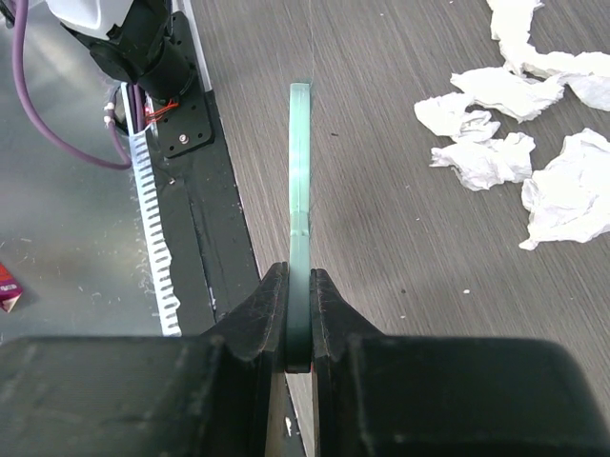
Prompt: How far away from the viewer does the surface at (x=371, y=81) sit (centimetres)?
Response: 40.4 centimetres, roughly.

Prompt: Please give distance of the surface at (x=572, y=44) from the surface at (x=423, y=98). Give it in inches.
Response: Roughly 5.6 inches.

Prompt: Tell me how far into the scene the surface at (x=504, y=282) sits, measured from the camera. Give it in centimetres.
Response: Estimated at 33.2 centimetres.

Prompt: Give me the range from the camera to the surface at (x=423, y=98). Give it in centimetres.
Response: The depth is 38.4 centimetres.

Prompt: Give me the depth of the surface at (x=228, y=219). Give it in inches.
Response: I'd estimate 16.5 inches.

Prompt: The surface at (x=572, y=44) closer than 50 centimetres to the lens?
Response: Yep

